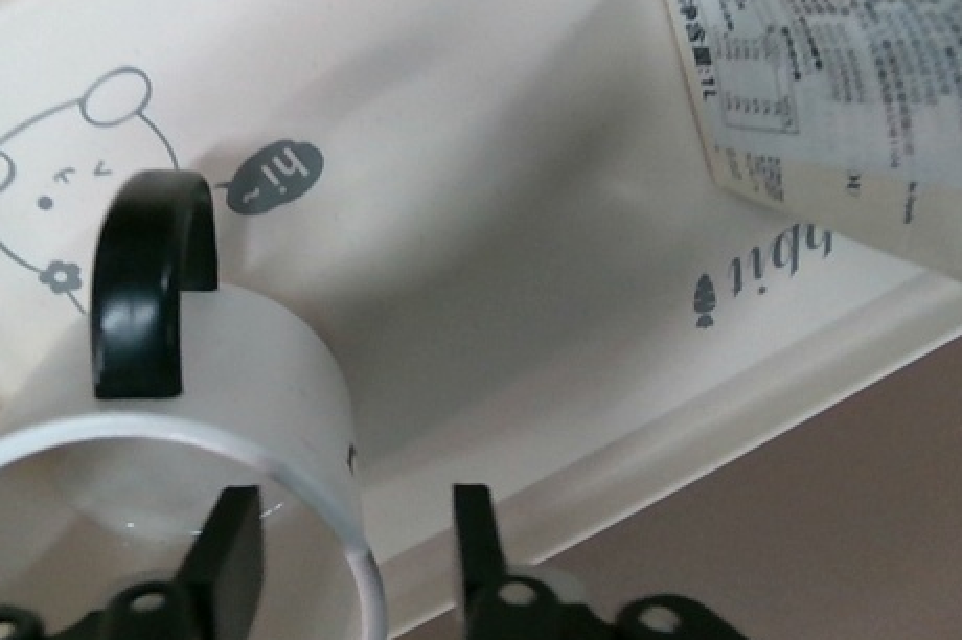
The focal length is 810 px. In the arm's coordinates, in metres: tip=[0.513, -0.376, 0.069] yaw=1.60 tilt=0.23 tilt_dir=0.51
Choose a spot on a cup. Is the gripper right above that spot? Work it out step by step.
Cup: at (130, 549)
Where the gripper would land: (357, 530)
Gap right in the image ~ -0.060 m
Gap up in the image ~ -0.038 m
Image right, in the arm's axes = (cos(yaw), sin(yaw)) = (cos(1.60), sin(1.60)) = (-0.029, 1.000)
Image up, in the arm's axes = (-sin(yaw), cos(yaw)) = (-1.000, -0.029)
Move = gap right * image right + gap up * image up = -0.060 * (-0.029, 1.000) + (-0.038) * (-1.000, -0.029) = (0.040, -0.059) m
New position = tip + move = (0.513, -0.376) + (0.040, -0.059) = (0.553, -0.435) m
Distance to move = sqrt(0.040**2 + (-0.059)**2) = 0.071 m
Lined up (within 0.02 m)? 0.071 >= 0.02, so no
